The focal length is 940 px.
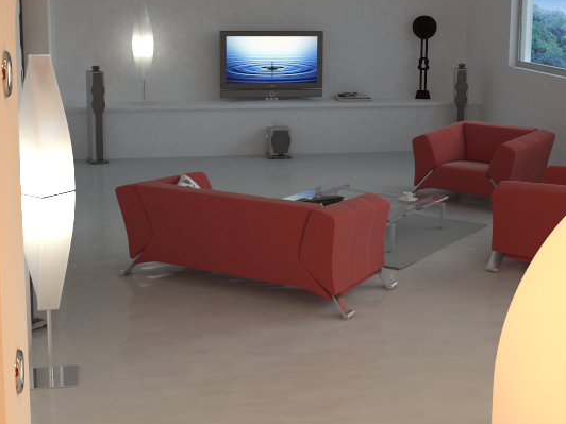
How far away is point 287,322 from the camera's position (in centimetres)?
617

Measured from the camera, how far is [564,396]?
2.37m

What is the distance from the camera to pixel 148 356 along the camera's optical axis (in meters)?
5.63

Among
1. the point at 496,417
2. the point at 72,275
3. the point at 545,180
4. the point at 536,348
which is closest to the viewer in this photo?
the point at 536,348

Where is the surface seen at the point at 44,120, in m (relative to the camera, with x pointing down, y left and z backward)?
(-0.47, 1.23, -4.89)

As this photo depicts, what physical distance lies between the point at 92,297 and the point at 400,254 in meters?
2.50

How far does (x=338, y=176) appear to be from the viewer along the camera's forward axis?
35.3 ft

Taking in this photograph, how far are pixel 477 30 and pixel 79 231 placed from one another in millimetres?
6516

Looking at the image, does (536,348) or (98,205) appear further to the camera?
(98,205)

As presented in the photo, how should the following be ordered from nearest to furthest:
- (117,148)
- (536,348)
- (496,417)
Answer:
1. (536,348)
2. (496,417)
3. (117,148)

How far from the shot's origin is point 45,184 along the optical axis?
16.2ft

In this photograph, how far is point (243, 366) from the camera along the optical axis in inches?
216

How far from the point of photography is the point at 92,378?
17.4ft

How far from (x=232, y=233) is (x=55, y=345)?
1.39m

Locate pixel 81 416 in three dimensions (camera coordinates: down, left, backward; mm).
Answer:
(1023, 1012, -4874)

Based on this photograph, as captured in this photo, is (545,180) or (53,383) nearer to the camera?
(53,383)

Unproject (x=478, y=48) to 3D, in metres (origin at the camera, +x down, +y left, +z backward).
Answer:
(-2.19, -2.61, -12.44)

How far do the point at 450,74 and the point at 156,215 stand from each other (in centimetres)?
725

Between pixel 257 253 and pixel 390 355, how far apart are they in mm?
1272

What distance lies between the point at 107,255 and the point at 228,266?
1.46 metres

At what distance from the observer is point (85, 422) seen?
4.80 metres

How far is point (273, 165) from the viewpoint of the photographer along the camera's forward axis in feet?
37.6

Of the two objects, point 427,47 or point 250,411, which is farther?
point 427,47
